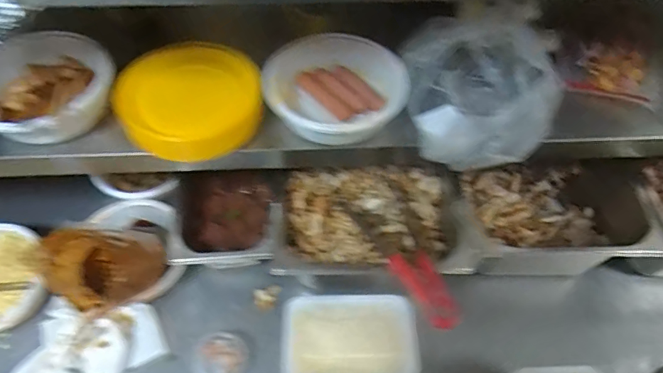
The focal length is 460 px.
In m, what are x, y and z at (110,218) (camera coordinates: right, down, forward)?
(-0.348, 0.050, 0.730)

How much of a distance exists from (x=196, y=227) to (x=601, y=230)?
0.645 metres

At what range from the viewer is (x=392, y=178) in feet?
2.394

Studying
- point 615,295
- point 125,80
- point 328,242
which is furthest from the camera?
point 615,295

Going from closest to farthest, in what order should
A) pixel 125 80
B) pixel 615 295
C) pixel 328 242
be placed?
1. pixel 125 80
2. pixel 328 242
3. pixel 615 295

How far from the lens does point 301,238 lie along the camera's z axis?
2.203 feet

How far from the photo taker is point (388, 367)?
1.959 ft

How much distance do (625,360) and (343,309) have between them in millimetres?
447

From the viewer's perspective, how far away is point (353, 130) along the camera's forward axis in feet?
1.838

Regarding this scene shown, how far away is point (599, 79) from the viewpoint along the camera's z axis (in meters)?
0.638

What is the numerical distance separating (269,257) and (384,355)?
8.01 inches

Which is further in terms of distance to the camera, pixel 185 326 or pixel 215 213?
pixel 215 213

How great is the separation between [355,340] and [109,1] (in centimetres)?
47.4

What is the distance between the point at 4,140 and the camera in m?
0.562

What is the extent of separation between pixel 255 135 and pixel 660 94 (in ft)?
1.817

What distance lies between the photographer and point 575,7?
2.200 ft

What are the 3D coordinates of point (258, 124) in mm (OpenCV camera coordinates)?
(-91, -77, 579)

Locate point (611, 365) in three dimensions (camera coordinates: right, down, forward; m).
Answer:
(0.423, 0.271, 0.703)

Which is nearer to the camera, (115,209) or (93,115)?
(93,115)

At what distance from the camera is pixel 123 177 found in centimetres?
81.5

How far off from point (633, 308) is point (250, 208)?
640 mm

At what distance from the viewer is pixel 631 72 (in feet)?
2.124

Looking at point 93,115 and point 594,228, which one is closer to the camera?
point 93,115
